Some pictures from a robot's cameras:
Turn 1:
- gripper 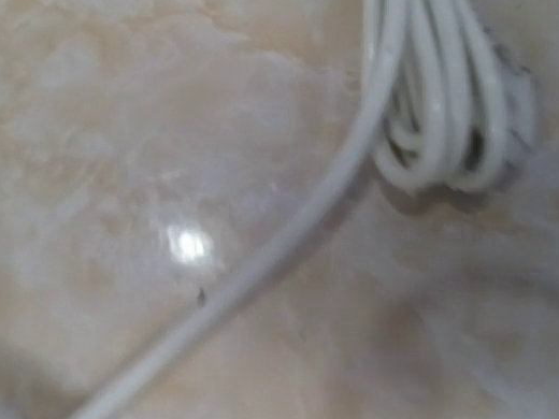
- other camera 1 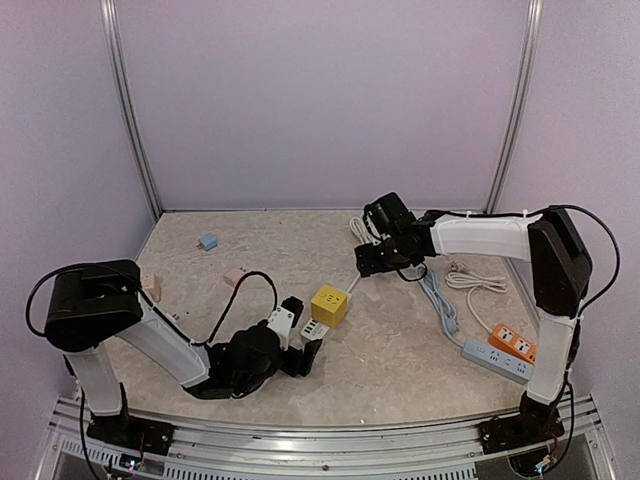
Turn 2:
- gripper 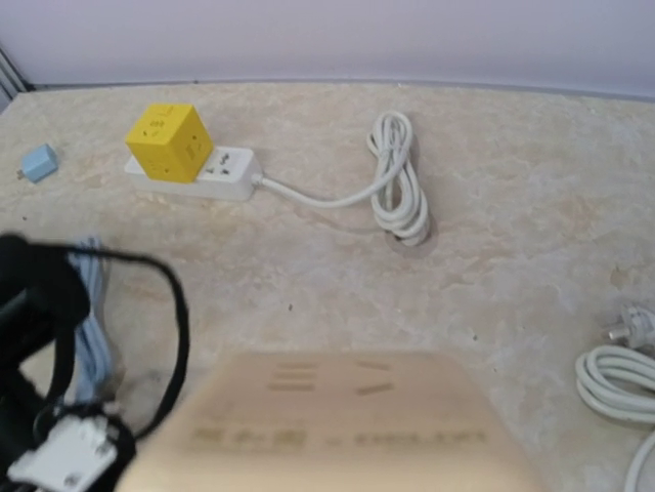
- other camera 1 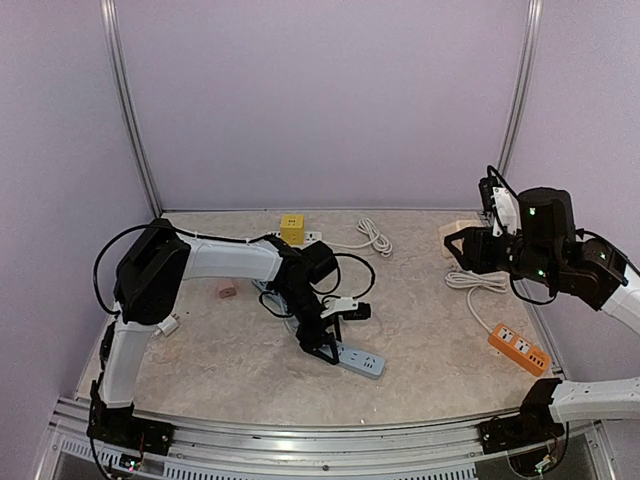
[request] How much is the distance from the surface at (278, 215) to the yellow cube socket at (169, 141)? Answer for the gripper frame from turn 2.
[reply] About 130 mm.
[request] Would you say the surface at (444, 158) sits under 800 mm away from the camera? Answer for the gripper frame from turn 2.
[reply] yes
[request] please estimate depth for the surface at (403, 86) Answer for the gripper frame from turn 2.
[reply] About 605 mm.
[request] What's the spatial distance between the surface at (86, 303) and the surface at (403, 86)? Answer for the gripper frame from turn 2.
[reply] Around 444 mm.
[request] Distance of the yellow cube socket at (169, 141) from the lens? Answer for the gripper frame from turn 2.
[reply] Roughly 490 mm from the viewpoint.
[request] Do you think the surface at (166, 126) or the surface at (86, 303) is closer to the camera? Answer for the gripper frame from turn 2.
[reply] Looks like the surface at (86, 303).
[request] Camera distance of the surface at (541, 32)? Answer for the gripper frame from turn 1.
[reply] 207 mm from the camera.
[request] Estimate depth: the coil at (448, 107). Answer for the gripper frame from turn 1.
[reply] It's 162 mm away.
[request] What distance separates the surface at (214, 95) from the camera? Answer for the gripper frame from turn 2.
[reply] 678 mm, roughly.
